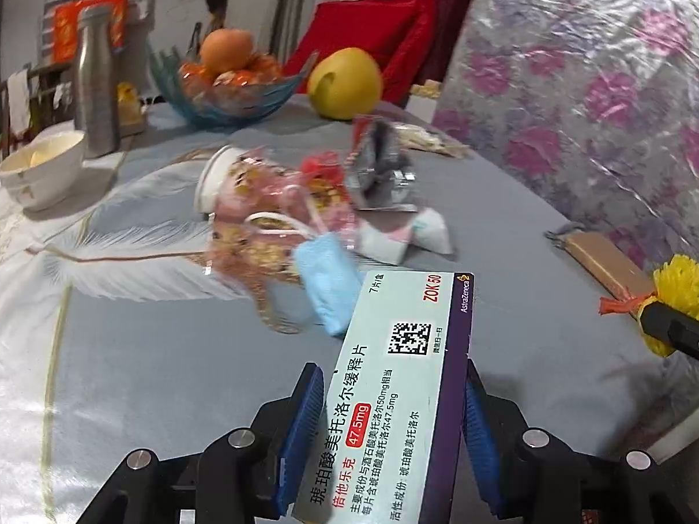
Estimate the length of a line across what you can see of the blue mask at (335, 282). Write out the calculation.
Real size ≈ 3.8 cm
Opposite edges: (307, 296), (360, 271)
Size in the image = sqrt((360 - 307)^2 + (296 - 271)^2) = 59 px
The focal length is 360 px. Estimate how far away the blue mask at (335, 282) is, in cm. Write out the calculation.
Distance = focal length * real size / size in the image = 360 * 3.8 / 59 = 23.2 cm
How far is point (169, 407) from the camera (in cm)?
15.6
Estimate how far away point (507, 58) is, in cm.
58.4
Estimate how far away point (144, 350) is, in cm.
17.5
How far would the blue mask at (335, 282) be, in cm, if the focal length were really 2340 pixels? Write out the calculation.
Distance = focal length * real size / size in the image = 2340 * 3.8 / 59 = 150.7 cm
